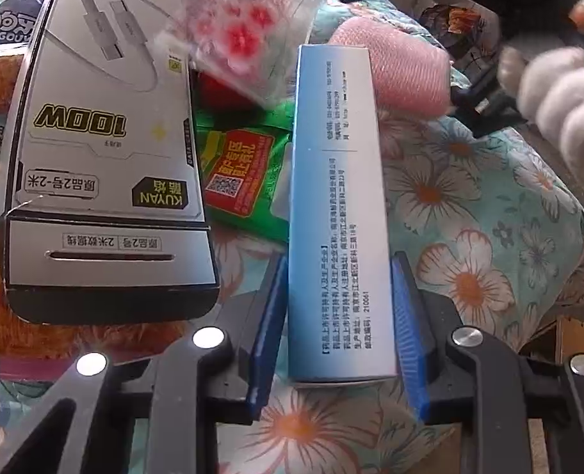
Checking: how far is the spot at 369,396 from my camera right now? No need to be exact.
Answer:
roughly 16 centimeters
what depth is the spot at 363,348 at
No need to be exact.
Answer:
roughly 11 centimeters
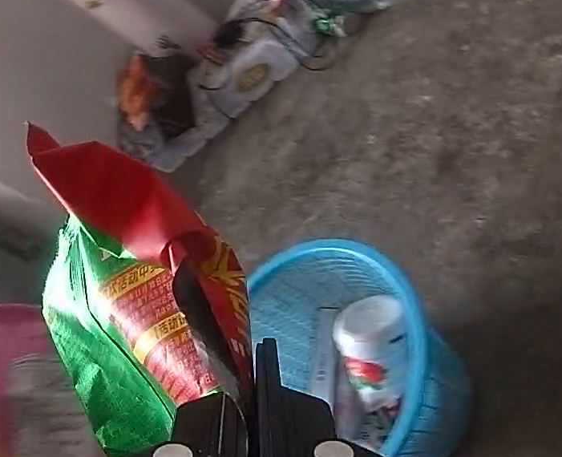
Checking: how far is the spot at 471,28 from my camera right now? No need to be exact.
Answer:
roughly 74 centimeters
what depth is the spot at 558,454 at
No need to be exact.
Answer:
roughly 41 centimeters
